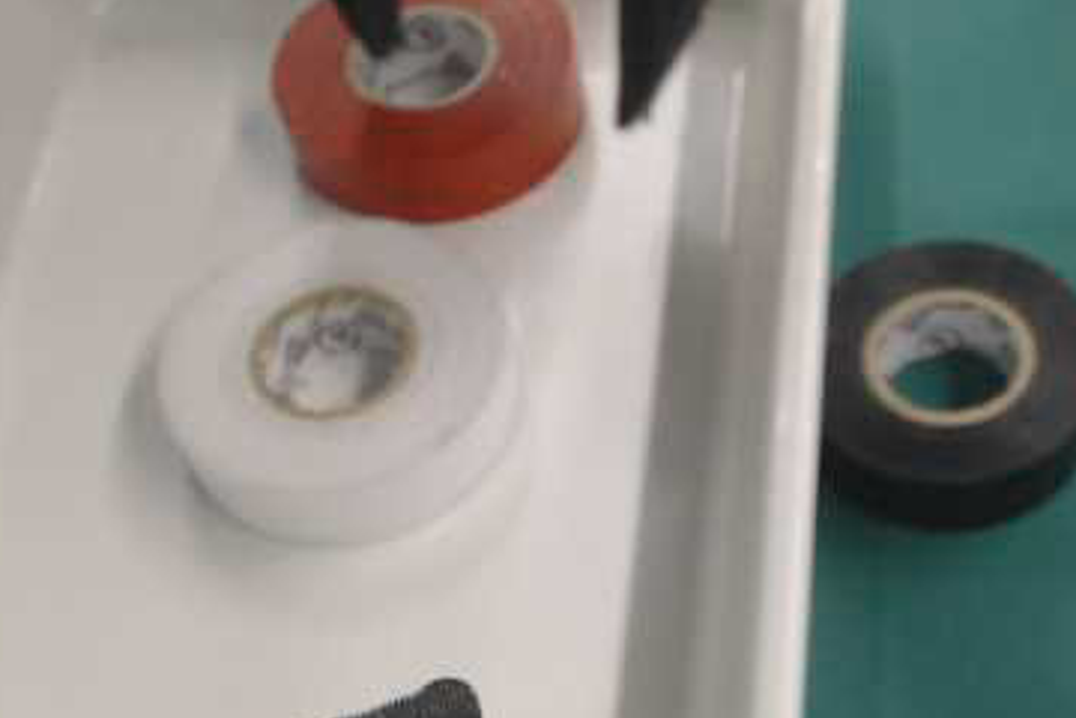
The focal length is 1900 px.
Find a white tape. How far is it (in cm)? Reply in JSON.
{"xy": [342, 378], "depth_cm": 43.0}
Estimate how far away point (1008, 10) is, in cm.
48.9
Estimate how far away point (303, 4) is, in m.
0.503
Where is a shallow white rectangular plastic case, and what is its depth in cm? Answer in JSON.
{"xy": [76, 629], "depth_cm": 41.2}
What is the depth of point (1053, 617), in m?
0.401
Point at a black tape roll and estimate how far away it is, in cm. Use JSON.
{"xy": [978, 465], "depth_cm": 40.0}
